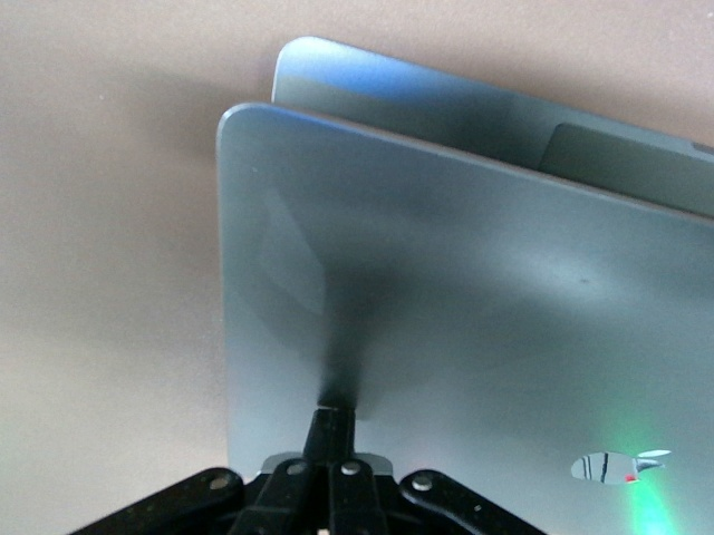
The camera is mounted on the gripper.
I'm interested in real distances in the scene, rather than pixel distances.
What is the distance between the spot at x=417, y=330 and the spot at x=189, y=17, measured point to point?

4.6 inches.

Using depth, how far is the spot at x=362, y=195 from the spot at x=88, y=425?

8.2 inches.

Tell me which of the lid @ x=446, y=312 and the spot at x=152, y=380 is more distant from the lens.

The spot at x=152, y=380.

